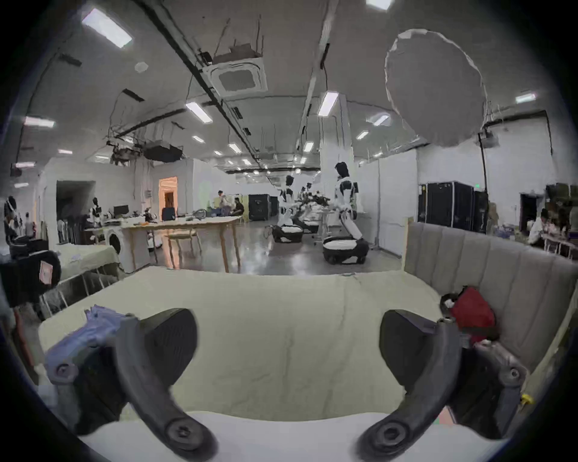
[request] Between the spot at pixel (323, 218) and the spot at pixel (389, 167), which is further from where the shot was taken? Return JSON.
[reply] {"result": "spot at pixel (323, 218)"}
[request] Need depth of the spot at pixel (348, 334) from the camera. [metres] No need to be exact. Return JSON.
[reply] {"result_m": 0.5}
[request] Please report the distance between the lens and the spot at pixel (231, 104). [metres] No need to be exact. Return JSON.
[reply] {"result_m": 5.3}
